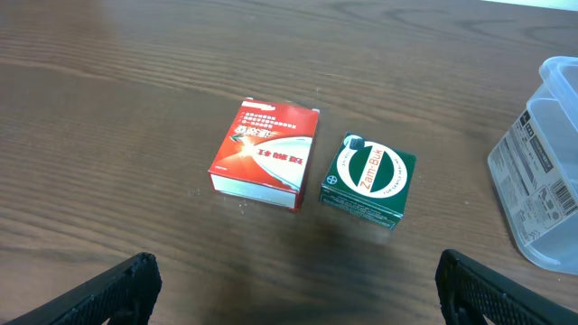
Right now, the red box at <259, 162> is 0.138 m from the gripper tips.
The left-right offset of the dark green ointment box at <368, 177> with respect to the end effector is 0.060 m to the right.
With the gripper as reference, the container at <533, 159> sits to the right.
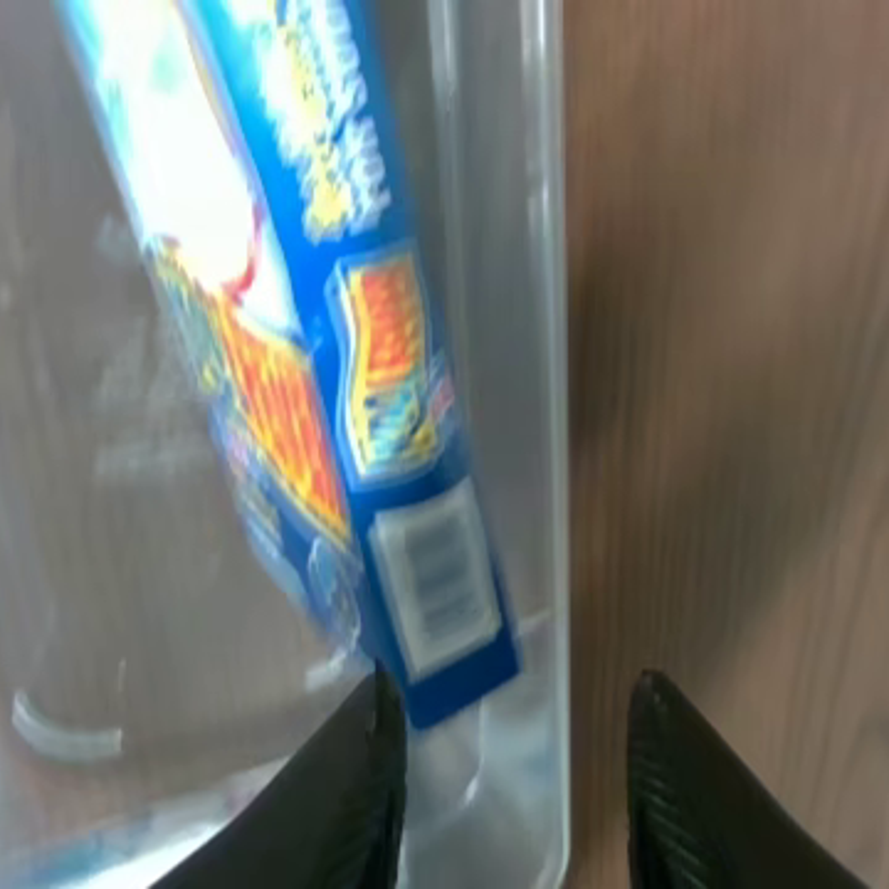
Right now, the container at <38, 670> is 0.180 m from the gripper tips.
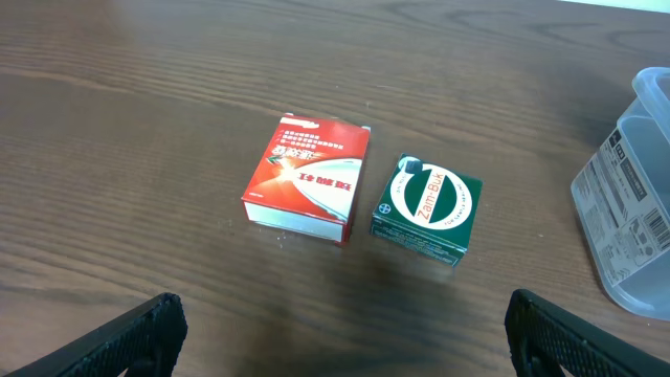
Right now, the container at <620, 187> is 0.207 m from the gripper tips.
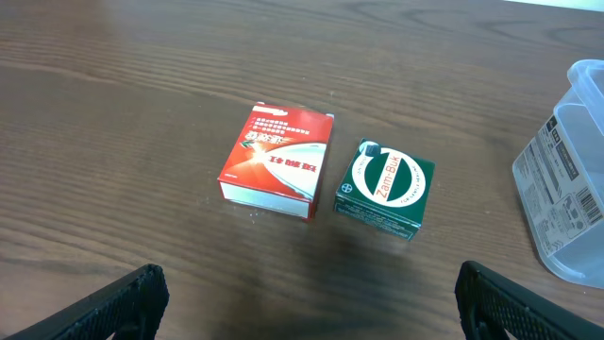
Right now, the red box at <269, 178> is 0.133 m from the gripper tips.
